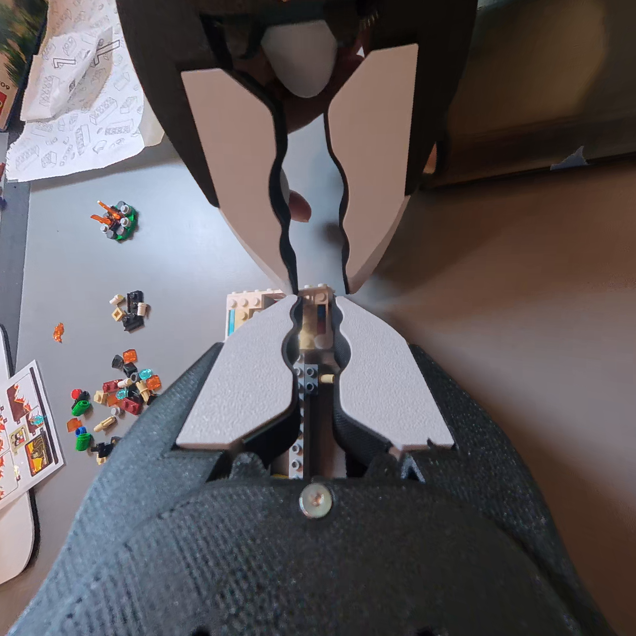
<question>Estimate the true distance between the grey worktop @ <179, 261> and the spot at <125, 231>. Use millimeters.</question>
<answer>62</answer>
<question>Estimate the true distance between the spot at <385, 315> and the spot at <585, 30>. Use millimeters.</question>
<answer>161</answer>
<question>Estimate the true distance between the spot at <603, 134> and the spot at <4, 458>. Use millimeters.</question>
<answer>456</answer>
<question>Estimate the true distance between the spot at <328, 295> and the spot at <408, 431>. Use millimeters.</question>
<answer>89</answer>
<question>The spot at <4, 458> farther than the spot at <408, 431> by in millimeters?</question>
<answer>160</answer>
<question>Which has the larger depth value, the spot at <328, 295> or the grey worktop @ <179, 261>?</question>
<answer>grey worktop @ <179, 261></answer>
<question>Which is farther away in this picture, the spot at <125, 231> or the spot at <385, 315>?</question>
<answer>spot at <125, 231></answer>
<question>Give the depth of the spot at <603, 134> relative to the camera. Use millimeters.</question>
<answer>120</answer>
